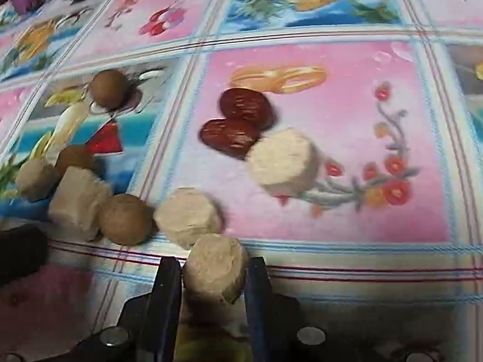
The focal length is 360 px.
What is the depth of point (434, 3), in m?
0.191
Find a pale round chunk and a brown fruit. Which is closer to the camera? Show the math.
Pale round chunk: pixel (216, 267), depth ≈ 11.4 cm
Brown fruit: pixel (127, 218), depth ≈ 13.6 cm
Depths: 11.4 < 13.6
Closer to the camera: pale round chunk
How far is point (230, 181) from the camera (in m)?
0.153
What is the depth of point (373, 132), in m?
0.146
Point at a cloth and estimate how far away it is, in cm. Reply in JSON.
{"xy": [480, 13], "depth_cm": 17.4}
